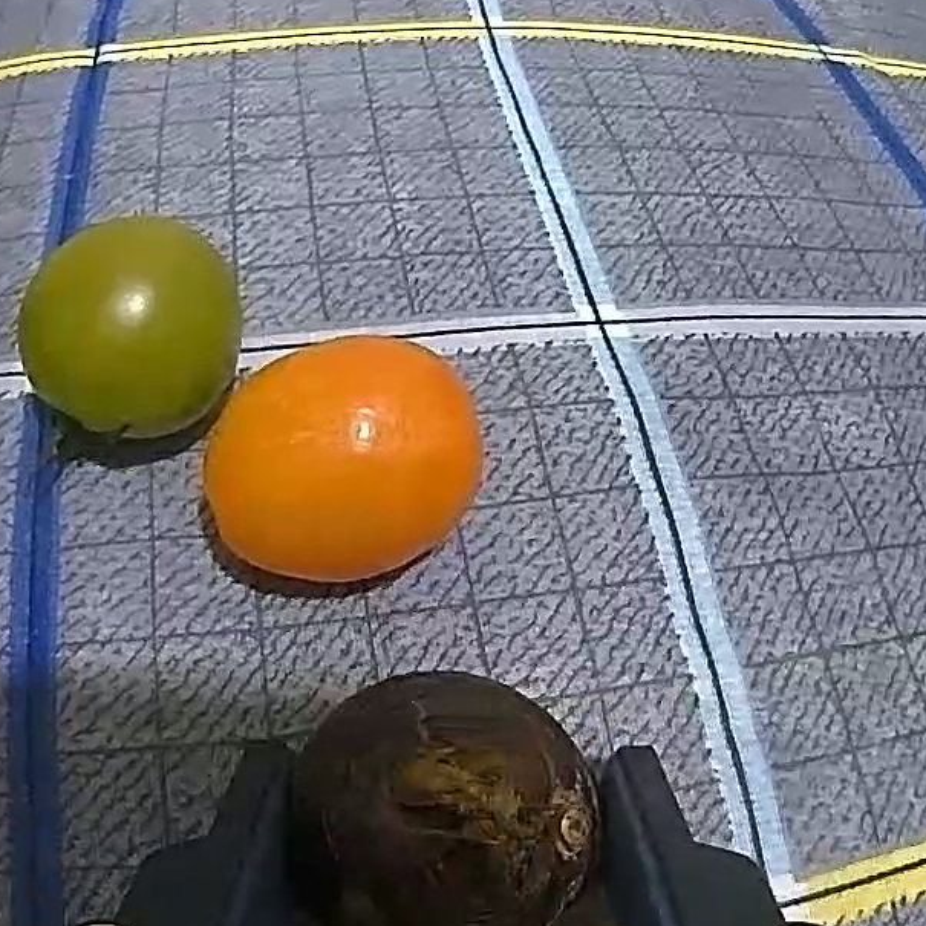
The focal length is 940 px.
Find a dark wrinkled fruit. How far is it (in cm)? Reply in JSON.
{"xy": [446, 825], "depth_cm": 9.9}
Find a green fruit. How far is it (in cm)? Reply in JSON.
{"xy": [132, 314], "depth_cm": 12.8}
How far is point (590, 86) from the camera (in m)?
0.22
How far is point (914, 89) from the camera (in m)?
0.24
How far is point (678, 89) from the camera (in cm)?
22.0
